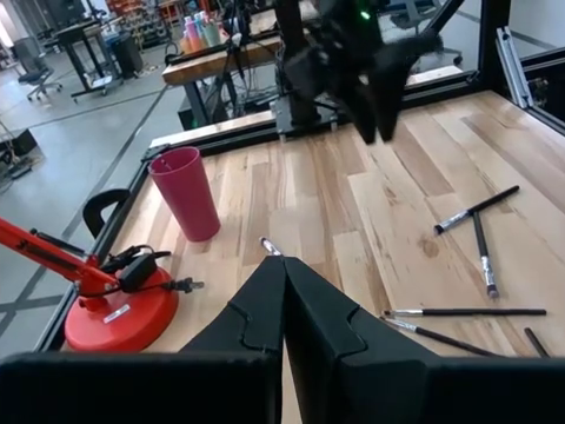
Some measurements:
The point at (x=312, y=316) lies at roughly 2.9in from the camera.
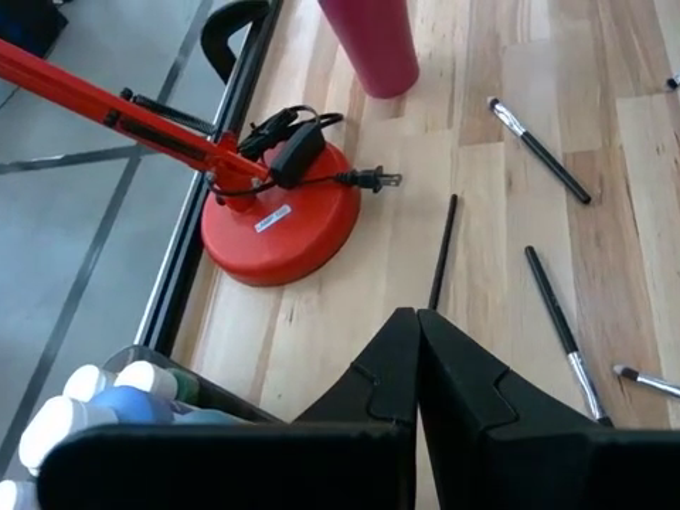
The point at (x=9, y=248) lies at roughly 82.6in from the camera.
